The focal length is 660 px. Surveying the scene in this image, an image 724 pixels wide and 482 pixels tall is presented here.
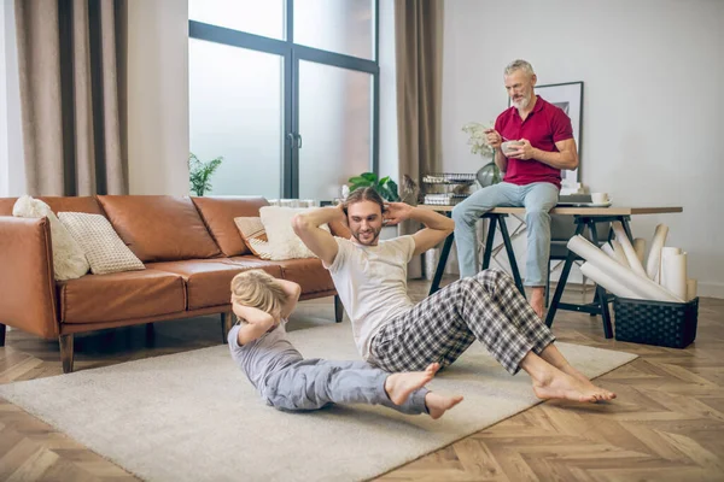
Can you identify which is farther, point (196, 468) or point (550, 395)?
point (550, 395)

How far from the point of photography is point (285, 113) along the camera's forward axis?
536 centimetres

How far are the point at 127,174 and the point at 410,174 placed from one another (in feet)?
8.87

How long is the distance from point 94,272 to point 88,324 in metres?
0.33

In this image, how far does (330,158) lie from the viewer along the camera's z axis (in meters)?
5.82

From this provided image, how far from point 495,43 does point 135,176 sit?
3469mm

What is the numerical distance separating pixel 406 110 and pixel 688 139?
2.34 meters

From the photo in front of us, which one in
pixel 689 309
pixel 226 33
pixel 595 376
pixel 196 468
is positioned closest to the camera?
pixel 196 468

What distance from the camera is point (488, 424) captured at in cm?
212

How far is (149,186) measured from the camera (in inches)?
168

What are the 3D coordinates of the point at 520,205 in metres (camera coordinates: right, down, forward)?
(0.88, -0.20, 3.68)

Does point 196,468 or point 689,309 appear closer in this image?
point 196,468

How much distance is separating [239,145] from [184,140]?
0.73 meters

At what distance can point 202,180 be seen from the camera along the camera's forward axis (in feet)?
15.5

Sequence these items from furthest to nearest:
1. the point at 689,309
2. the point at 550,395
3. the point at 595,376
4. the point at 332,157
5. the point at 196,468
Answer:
1. the point at 332,157
2. the point at 689,309
3. the point at 595,376
4. the point at 550,395
5. the point at 196,468

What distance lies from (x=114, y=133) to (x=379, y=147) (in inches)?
114

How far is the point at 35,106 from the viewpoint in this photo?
12.1ft

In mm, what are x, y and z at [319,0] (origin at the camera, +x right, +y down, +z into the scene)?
(-366, -2057, 5660)

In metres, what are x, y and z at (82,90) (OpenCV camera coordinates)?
(-1.59, -0.86, 3.77)

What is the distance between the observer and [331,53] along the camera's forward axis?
18.7ft

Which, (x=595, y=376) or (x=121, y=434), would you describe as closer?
(x=121, y=434)

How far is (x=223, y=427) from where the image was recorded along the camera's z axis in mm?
2068

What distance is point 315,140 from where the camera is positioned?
5664mm
